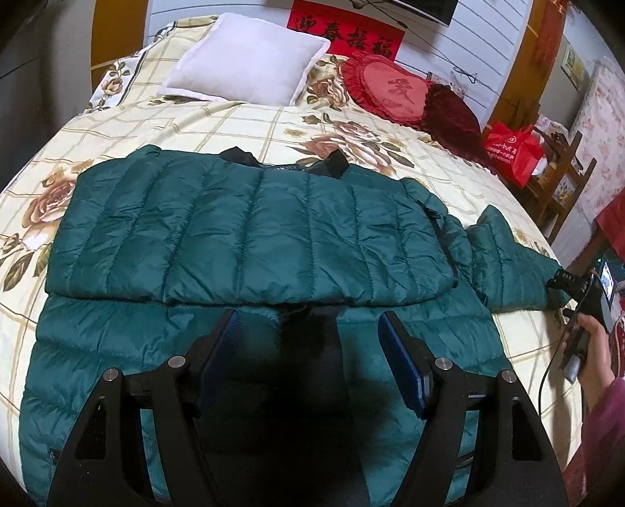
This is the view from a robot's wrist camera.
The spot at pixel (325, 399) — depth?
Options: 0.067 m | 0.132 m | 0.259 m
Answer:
0.132 m
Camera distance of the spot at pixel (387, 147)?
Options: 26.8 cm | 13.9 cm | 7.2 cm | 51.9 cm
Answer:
51.9 cm
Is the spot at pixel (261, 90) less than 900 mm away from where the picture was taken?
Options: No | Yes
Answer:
Yes
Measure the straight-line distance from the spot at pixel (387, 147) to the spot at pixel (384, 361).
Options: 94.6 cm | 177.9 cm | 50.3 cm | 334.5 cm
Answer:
50.3 cm
